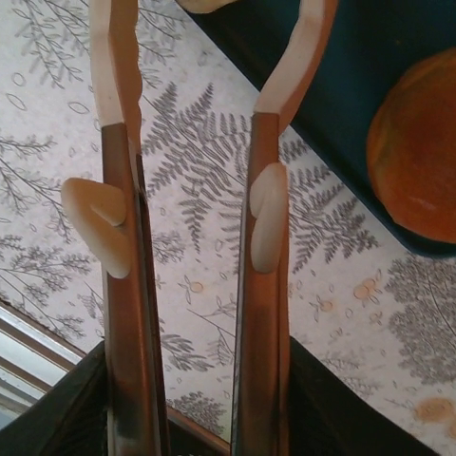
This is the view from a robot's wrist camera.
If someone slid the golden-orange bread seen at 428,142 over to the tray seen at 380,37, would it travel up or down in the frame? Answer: Up
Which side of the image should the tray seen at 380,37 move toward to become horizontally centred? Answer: Left
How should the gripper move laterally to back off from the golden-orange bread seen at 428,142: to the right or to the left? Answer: Left
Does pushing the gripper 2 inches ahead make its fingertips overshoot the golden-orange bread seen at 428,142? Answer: Nope
